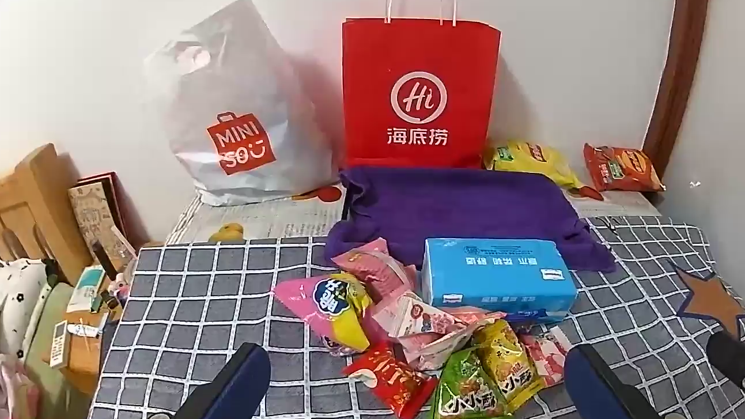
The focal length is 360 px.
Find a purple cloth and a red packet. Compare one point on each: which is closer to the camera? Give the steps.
Purple cloth: at (403, 205), depth ~ 53.8 cm
Red packet: at (400, 387), depth ~ 28.8 cm
Depths: 28.8 < 53.8
Closer: red packet
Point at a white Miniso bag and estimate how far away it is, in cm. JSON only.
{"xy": [237, 116], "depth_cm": 42.9}
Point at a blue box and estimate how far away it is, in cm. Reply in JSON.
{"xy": [525, 280], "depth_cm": 34.8}
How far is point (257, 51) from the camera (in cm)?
37.9
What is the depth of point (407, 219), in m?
0.512
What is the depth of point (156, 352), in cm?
29.6
